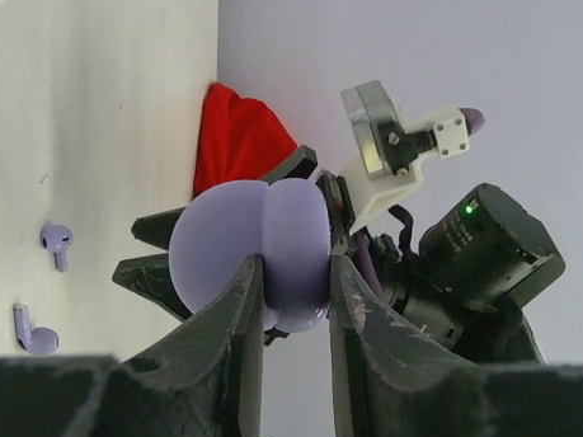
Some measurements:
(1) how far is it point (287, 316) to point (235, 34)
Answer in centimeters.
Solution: The distance is about 76.1cm.
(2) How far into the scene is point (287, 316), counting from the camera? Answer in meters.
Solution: I'd say 0.141m.
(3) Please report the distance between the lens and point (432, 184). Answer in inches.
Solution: Depth: 32.7in.
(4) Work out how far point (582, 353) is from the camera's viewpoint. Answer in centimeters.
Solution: I'd estimate 85.3cm.
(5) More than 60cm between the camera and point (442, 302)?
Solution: no
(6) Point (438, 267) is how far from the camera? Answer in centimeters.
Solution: Roughly 28.9cm from the viewpoint.
